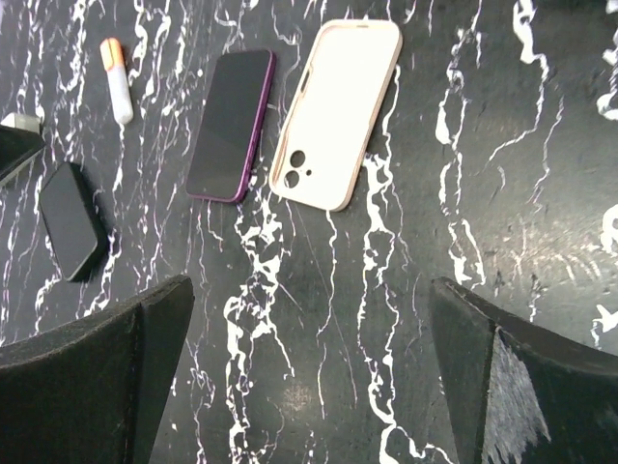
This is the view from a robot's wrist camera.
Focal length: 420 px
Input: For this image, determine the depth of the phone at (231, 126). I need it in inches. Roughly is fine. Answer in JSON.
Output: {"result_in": 15}
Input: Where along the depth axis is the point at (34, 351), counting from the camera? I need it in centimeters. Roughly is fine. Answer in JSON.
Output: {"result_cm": 8}
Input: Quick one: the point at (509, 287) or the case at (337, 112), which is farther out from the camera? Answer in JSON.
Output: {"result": "case at (337, 112)"}
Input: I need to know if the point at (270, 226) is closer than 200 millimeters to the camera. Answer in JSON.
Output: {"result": false}
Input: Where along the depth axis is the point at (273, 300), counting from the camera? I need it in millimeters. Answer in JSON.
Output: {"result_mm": 344}
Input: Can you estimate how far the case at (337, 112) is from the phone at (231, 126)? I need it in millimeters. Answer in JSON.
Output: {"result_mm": 111}
